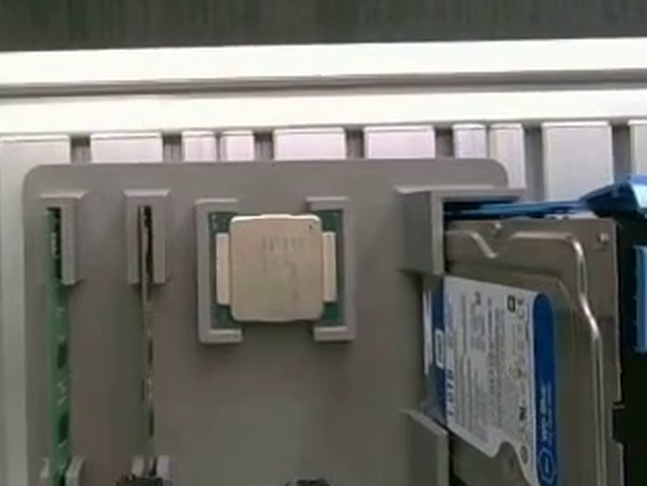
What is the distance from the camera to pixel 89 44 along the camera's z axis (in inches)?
45.21

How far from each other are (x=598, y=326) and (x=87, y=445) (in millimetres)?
210

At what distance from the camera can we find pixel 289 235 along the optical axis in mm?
335

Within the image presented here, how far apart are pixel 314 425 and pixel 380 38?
0.973 m

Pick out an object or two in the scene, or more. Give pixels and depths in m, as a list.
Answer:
- grey holder (250, 410): 0.346 m

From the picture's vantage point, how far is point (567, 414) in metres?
0.238

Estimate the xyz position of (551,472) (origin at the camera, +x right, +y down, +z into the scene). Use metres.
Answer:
(0.064, 0.065, 0.248)

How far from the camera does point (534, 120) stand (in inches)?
14.89

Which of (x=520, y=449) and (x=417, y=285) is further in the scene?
(x=417, y=285)

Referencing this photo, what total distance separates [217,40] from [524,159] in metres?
0.887

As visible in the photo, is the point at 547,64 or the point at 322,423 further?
the point at 547,64

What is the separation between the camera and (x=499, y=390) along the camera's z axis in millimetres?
280

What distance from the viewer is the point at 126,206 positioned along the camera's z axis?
0.315m

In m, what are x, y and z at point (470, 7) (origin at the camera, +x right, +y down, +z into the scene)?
(0.221, -0.360, 1.268)

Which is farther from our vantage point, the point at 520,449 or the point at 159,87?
the point at 159,87

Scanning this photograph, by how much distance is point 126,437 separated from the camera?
1.100ft

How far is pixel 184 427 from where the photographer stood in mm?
340

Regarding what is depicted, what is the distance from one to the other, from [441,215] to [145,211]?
0.115 m
